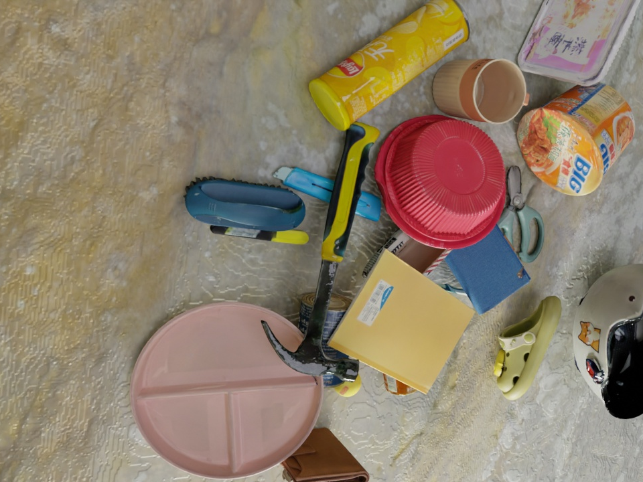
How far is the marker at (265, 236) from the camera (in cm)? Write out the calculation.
Edges: (211, 232), (308, 238)
Real size parallel to the image plane ~ 12.2 cm
Size in the image = sqrt((308 - 211)**2 + (238 - 232)**2) = 97 px
Focal length ~ 610 px
Distance from the camera = focal length * real size / size in the image = 610 * 12.2 / 97 = 76.7 cm
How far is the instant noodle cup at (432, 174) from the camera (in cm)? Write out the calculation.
Edges: (439, 115), (439, 248)
Real size parallel to the image plane ~ 17.8 cm
Size in the image = 248 - 115 = 133 px
Distance from the camera = focal length * real size / size in the image = 610 * 17.8 / 133 = 81.6 cm
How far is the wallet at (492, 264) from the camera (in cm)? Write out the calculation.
Edges: (453, 249), (490, 309)
Real size parallel to the image plane ~ 10.6 cm
Size in the image = sqrt((490 - 453)**2 + (309 - 249)**2) = 70 px
Distance from the camera = focal length * real size / size in the image = 610 * 10.6 / 70 = 92.4 cm
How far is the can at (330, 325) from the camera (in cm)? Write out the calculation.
Edges: (333, 293), (326, 388)
Real size parallel to the image plane ~ 12.7 cm
Size in the image = sqrt((333 - 326)**2 + (388 - 293)**2) = 95 px
Distance from the camera = focal length * real size / size in the image = 610 * 12.7 / 95 = 81.5 cm
